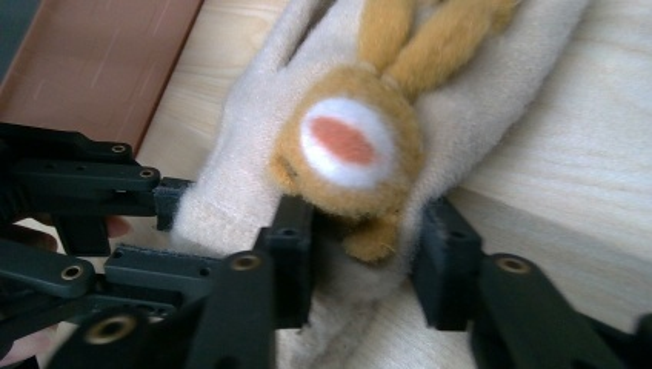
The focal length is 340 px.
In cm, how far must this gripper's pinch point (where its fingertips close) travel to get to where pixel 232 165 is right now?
4.2

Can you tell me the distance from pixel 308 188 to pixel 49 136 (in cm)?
11.5

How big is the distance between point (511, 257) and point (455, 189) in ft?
0.129

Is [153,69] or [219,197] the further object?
[153,69]

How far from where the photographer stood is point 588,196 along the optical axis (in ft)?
0.286

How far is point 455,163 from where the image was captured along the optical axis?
0.084m

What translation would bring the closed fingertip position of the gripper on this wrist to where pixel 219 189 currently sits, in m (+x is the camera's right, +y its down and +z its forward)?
(-0.045, -0.005, 0.000)

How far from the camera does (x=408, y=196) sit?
0.082m

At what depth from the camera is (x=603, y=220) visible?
0.084 meters

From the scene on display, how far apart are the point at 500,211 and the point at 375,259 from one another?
0.140 ft

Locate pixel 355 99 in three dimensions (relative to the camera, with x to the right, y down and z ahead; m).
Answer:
(0.008, -0.023, 0.091)

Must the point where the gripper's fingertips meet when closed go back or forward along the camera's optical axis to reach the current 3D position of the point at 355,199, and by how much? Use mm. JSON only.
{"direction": "back", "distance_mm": 22}

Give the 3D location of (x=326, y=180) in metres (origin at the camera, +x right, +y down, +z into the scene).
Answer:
(0.000, -0.001, 0.089)

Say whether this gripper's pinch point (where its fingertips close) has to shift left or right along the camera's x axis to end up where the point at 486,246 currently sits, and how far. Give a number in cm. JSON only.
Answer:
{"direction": "right", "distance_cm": 3.8}

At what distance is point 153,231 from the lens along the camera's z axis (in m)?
0.196

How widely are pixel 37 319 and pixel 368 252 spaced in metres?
0.078

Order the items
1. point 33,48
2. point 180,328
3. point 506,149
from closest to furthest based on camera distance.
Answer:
point 180,328, point 506,149, point 33,48

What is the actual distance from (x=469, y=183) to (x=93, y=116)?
8.33 inches

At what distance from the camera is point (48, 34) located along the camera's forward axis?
0.171 m

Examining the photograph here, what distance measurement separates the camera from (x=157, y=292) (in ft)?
0.288

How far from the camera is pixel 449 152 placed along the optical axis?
0.284ft

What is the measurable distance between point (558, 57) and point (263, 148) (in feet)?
0.312

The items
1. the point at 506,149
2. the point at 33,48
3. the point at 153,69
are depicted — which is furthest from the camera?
the point at 153,69

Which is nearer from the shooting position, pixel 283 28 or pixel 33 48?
pixel 283 28

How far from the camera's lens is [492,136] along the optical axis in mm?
94

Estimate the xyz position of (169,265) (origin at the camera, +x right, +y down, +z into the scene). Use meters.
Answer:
(-0.041, 0.021, 0.088)

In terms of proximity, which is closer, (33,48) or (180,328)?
(180,328)
